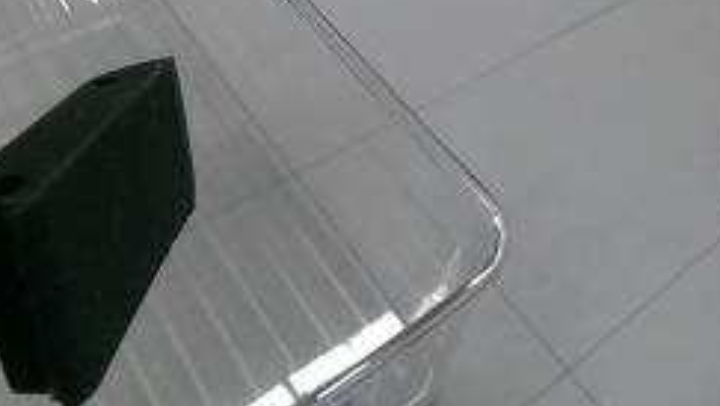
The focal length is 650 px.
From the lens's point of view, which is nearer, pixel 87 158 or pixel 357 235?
pixel 87 158

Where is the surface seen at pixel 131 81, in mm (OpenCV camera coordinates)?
(-31, -17, 90)

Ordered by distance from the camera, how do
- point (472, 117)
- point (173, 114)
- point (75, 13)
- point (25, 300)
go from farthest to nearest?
point (75, 13) > point (472, 117) > point (173, 114) > point (25, 300)

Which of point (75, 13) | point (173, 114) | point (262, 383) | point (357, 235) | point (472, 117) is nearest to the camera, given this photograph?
point (173, 114)

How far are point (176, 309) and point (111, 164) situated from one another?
94 mm

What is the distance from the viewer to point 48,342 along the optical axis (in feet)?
0.24

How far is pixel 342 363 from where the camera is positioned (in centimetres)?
16.4

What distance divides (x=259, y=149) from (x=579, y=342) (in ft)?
0.35

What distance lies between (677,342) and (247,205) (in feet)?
0.40

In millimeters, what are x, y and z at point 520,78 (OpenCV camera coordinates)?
(56, -43, 218)

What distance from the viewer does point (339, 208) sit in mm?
187

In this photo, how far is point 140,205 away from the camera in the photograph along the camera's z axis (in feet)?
0.29

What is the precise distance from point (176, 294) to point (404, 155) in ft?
0.25

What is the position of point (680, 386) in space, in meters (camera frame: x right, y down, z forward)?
(0.082, 0.047, 0.161)

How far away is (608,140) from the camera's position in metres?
0.20

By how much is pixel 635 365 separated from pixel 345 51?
134 millimetres

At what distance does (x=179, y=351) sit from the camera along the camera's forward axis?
0.530 feet

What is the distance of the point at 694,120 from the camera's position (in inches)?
8.23

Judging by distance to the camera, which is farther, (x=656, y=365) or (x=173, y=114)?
(x=656, y=365)

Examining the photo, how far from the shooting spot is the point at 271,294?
17.1 centimetres

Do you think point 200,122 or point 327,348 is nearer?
point 327,348

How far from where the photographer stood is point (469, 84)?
215 mm

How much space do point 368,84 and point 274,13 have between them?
49mm
